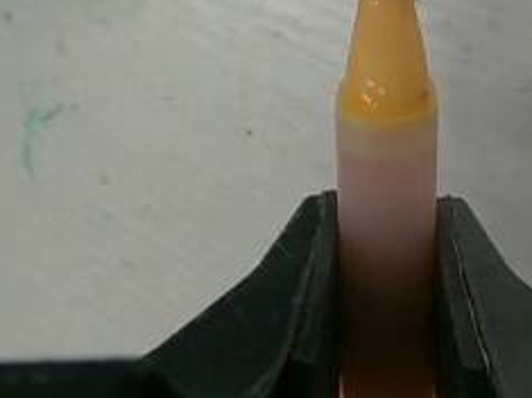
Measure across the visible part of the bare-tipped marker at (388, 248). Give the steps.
Physical size ~ 1.3 cm
Endpoints: (340, 248), (433, 248)
Size in the image = 433 - 340 = 93 px
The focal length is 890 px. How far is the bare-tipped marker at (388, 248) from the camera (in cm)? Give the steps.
Distance = focal length * physical size / size in the image = 890 * 1.3 / 93 = 12.4 cm
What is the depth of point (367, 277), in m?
0.12
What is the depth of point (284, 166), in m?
0.21
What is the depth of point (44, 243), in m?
0.24
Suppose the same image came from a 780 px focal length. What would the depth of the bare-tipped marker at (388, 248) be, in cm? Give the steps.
Distance = focal length * physical size / size in the image = 780 * 1.3 / 93 = 10.9 cm
